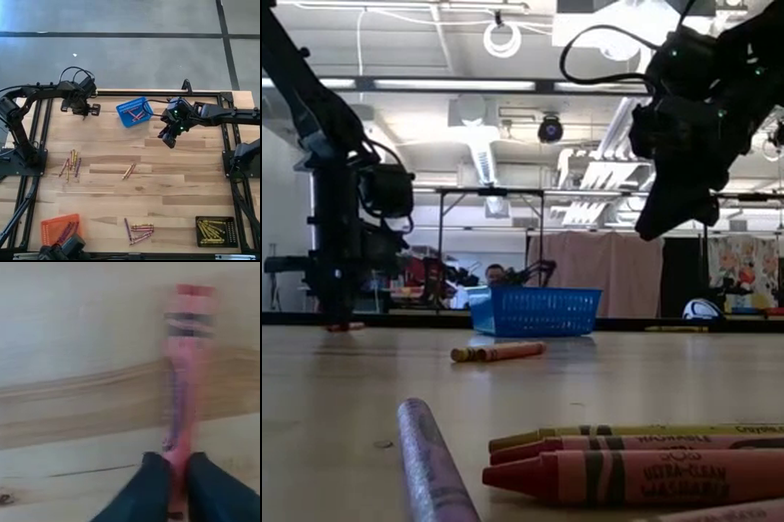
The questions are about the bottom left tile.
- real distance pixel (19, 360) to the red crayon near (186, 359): 4 cm
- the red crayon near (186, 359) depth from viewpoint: 9 cm
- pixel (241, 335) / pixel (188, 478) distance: 4 cm
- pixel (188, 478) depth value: 9 cm
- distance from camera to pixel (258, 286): 8 cm
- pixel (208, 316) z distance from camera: 9 cm
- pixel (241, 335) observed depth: 9 cm
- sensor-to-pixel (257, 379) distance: 9 cm
